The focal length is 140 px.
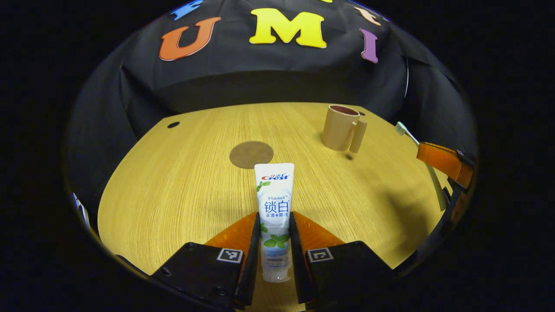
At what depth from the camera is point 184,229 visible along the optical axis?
0.521 feet

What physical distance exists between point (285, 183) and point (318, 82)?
65.2 cm

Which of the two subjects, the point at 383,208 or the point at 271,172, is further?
the point at 383,208

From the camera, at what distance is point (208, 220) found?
18.0 cm

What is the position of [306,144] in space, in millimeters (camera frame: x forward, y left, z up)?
(344, -76, 40)

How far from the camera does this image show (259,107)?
0.554 meters

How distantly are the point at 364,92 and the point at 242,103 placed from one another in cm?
70.4

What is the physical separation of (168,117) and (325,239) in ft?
2.606

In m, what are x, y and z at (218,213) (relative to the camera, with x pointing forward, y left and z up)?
(0.192, 0.093, -0.100)

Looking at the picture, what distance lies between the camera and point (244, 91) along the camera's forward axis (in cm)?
53.7

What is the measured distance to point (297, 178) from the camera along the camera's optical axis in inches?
10.15

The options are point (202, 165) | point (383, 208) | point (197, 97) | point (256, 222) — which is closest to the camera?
point (256, 222)

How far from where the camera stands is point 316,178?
259 mm

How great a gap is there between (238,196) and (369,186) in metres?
0.258

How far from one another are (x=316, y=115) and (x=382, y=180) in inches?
14.29

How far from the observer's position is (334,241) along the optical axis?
0.255 feet

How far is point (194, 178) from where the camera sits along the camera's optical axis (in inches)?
9.66

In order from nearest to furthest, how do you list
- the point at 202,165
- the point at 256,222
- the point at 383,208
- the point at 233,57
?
the point at 256,222, the point at 383,208, the point at 202,165, the point at 233,57

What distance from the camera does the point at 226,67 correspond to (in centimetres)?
42.5

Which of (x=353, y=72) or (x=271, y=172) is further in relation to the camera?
(x=353, y=72)

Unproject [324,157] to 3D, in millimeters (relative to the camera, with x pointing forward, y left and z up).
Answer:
(305, -110, 3)

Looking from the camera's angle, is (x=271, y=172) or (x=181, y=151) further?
(x=181, y=151)

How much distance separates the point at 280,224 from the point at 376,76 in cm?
98.4
